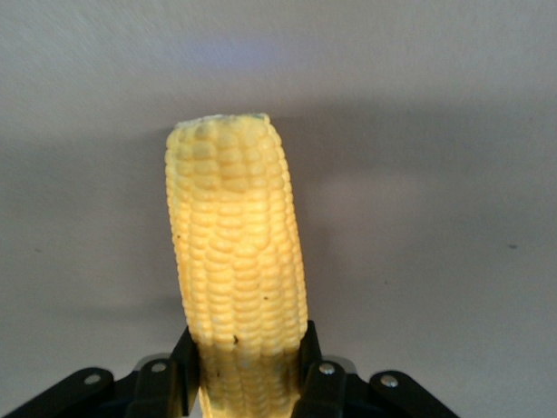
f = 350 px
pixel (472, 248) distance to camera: 0.17 m.
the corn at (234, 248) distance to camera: 0.12 m.
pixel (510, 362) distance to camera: 0.19 m.
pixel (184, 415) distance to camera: 0.12 m.
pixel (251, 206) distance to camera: 0.12 m.
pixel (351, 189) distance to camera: 0.15 m.
